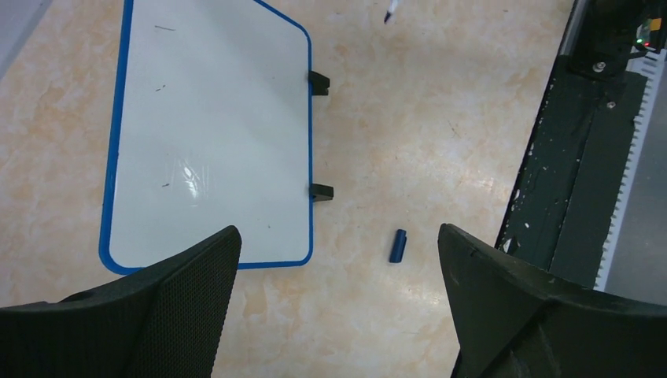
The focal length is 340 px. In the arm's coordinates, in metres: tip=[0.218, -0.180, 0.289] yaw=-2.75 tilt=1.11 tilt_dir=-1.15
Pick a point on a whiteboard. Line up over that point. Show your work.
Whiteboard: at (209, 165)
Going straight down, the gripper lands at: (352, 258)
Error right in the image ~ -0.128 m
Error up in the image ~ 0.078 m
Image right, in the arm's axes = (cos(yaw), sin(yaw)) = (cos(-2.75), sin(-2.75)) = (-0.924, -0.382)
Image up, in the arm's axes = (-sin(yaw), cos(yaw)) = (0.382, -0.924)
Move = error right * image right + error up * image up = -0.128 * (-0.924, -0.382) + 0.078 * (0.382, -0.924) = (0.148, -0.023) m
Target = tip + move = (0.218, -0.180) + (0.148, -0.023) = (0.366, -0.203) m
Distance to move = sqrt(0.148**2 + (-0.023)**2) = 0.150 m
Lined up already (within 0.02 m)? 0.150 >= 0.02, so no
